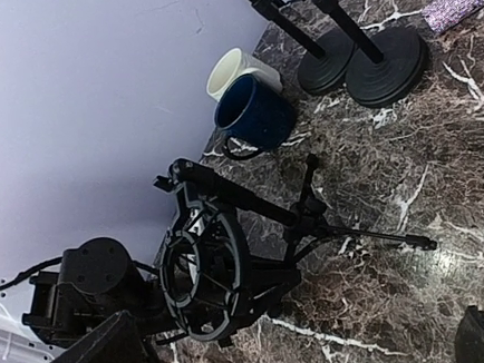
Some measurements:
### Relative to the gripper, is the dark blue mug at (253, 114) on the left? Yes or no?
yes

### How far in the gripper's pointing direction does the dark blue mug at (253, 114) lie beyond the fingertips? Tell me briefly.
Roughly 408 mm ahead of the tips.

### hand lined up w/ the small black tripod desk stand at (381, 69) to within 40 mm? Yes or no?
no

